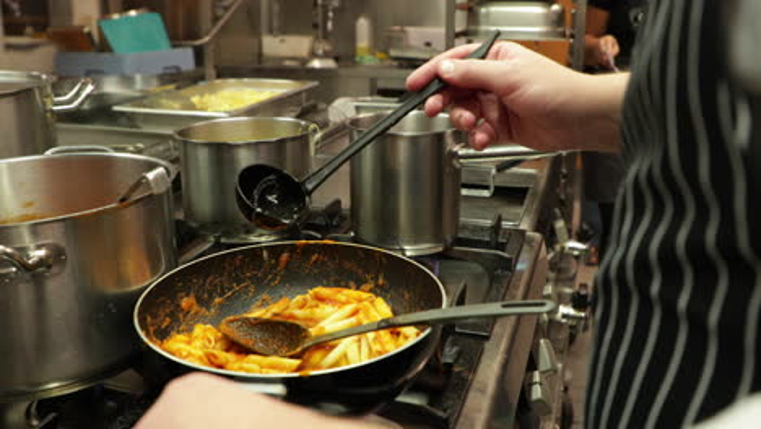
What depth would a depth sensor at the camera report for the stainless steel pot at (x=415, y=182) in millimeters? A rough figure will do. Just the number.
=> 1152
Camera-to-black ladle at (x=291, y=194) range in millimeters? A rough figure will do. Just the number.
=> 1163
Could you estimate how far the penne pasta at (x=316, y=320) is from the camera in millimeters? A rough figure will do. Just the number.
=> 1038
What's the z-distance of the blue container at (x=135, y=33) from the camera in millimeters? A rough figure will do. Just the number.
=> 2419
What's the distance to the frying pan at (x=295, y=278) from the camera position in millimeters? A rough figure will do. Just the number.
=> 1138
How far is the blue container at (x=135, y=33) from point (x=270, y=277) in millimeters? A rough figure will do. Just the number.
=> 1445
